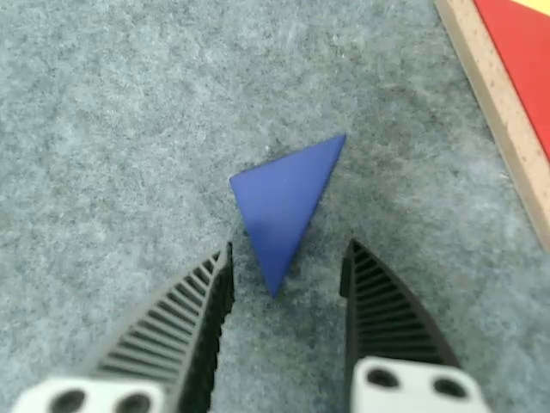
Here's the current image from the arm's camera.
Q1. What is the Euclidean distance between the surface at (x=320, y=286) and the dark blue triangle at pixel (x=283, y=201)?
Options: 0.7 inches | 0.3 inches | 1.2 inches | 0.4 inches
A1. 1.2 inches

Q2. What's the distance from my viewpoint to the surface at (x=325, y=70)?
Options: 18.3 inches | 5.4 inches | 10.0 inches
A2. 5.4 inches

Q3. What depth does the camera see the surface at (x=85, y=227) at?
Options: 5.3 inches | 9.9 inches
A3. 5.3 inches

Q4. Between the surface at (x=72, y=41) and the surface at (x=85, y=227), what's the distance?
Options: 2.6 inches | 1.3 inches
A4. 2.6 inches

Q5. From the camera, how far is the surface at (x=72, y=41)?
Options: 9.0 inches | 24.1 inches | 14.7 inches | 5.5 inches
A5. 5.5 inches

